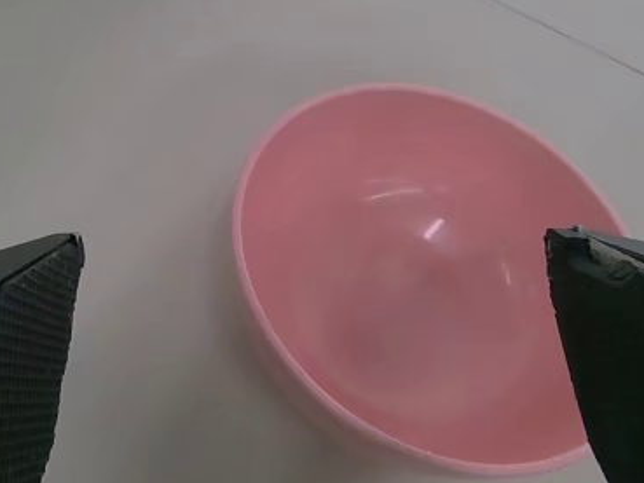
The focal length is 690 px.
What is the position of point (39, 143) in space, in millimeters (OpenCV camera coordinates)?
(-107, -37, 249)

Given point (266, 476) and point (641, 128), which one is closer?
point (266, 476)

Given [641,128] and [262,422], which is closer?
[262,422]

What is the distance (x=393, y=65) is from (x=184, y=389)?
0.189 meters

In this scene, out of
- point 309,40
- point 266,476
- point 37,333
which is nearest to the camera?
point 37,333

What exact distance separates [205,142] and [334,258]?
0.072m

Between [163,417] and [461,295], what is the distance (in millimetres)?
114

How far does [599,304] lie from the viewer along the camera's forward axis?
9.0 cm

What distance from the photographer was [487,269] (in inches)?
10.29

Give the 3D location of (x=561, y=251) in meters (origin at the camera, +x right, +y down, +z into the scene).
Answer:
(0.034, 0.001, 0.102)

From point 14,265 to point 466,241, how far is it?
20.4 cm

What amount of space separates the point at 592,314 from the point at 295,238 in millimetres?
158

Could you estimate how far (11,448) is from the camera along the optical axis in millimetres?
73

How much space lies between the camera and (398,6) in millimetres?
356

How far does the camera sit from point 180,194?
0.255 m

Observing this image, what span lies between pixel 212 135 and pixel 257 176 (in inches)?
2.58

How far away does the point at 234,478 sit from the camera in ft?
0.692

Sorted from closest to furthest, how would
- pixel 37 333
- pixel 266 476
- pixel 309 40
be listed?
pixel 37 333, pixel 266 476, pixel 309 40

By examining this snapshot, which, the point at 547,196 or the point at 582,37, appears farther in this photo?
the point at 582,37

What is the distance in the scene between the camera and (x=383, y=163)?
25.7 centimetres

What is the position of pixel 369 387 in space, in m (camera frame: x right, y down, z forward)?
(0.015, 0.048, 0.233)

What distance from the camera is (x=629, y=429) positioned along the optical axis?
8.4cm

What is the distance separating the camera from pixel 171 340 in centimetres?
22.5
